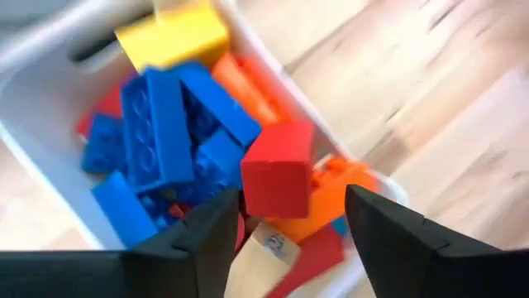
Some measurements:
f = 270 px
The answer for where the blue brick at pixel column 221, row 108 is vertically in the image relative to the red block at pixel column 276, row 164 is up.
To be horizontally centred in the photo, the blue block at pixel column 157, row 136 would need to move right.
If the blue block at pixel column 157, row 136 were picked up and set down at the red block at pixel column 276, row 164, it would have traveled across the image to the right.
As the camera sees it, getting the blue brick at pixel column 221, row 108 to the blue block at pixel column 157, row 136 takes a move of 2.8 centimeters to the left, 1.8 centimeters down and 2.6 centimeters back.
